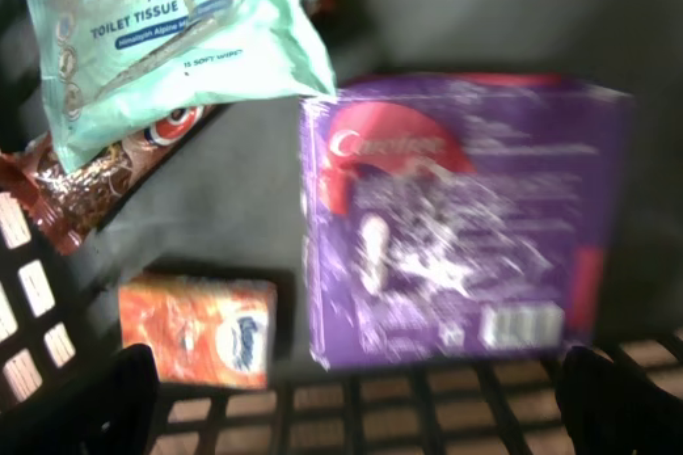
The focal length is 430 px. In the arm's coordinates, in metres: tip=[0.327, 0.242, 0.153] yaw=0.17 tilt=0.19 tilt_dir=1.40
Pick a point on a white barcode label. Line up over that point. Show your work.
White barcode label: pixel (525, 325)
Spot straight below the gripper: (340, 252)
Gap right in the image ≈ 0.079 m
Gap up in the image ≈ -0.033 m
Image right, in the arm's axes = (cos(yaw), sin(yaw)) = (cos(0.17), sin(0.17)) = (0.986, 0.169)
Image up, in the arm's axes = (-sin(yaw), cos(yaw)) = (-0.169, 0.986)
Move = gap right × image right + gap up × image up = 0.079 × (0.986, 0.169) + (-0.033) × (-0.169, 0.986) = (0.083, -0.019) m
Goal = tip + move = (0.327, 0.242) + (0.083, -0.019) = (0.410, 0.223) m
Distance to move = √(0.083² + (-0.019)²) = 0.085 m
Lined up before moving (within 0.02 m)? 0.085 ≥ 0.02, so no
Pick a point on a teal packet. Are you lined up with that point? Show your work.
Teal packet: pixel (155, 49)
Spot straight below the gripper: (340, 252)
Gap right in the image ≈ -0.064 m
Gap up in the image ≈ 0.075 m
Image right, in the arm's axes = (cos(yaw), sin(yaw)) = (cos(0.17), sin(0.17)) = (0.986, 0.169)
Image up, in the arm's axes = (-sin(yaw), cos(yaw)) = (-0.169, 0.986)
Move = gap right × image right + gap up × image up = -0.064 × (0.986, 0.169) + 0.075 × (-0.169, 0.986) = (-0.076, 0.063) m
Goal = tip + move = (0.327, 0.242) + (-0.076, 0.063) = (0.251, 0.305) m
Distance to move = √((-0.076)² + 0.063²) = 0.099 m
Lined up (within 0.02 m)? 0.099 ≥ 0.02, so no
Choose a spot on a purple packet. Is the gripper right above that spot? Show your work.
Purple packet: pixel (460, 164)
Spot straight below the gripper: (340, 252)
Gap right in the image ≈ 0.046 m
Gap up in the image ≈ 0.035 m
Image right, in the arm's axes = (cos(yaw), sin(yaw)) = (cos(0.17), sin(0.17)) = (0.986, 0.169)
Image up, in the arm's axes = (-sin(yaw), cos(yaw)) = (-0.169, 0.986)
Move = gap right × image right + gap up × image up = 0.046 × (0.986, 0.169) + 0.035 × (-0.169, 0.986) = (0.039, 0.042) m
Goal = tip + move = (0.327, 0.242) + (0.039, 0.042) = (0.366, 0.284) m
Distance to move = √(0.039² + 0.042²) = 0.057 m
Lined up (within 0.02 m)? 0.057 ≥ 0.02, so no
